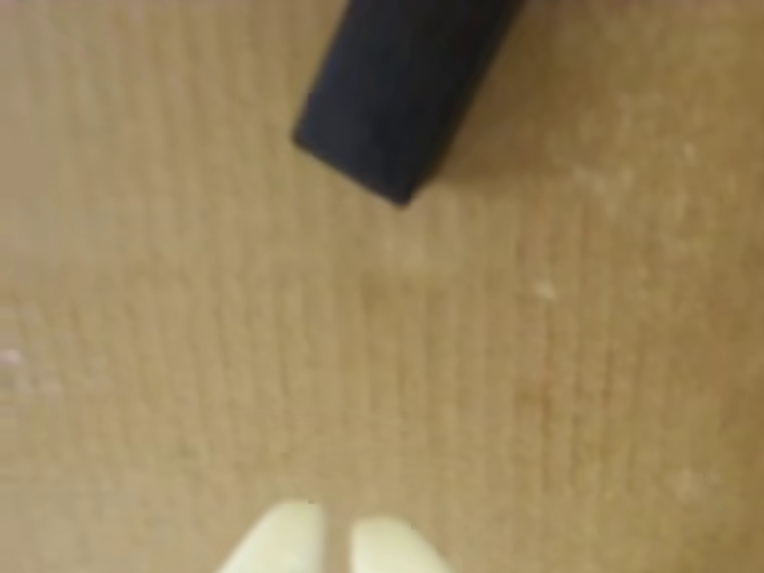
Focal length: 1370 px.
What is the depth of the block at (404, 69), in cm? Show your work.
Physical size ≈ 1.5 cm
Edges: (335, 33), (469, 103)
Size in pixels = √((469 - 335)² + (103 - 33)²) = 151 px
Distance from the camera = focal length × physical size / size in pixels = 1370 × 1.5 / 151 = 13.6 cm
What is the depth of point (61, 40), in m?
0.16
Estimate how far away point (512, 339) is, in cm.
17.3
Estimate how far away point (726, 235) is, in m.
0.17
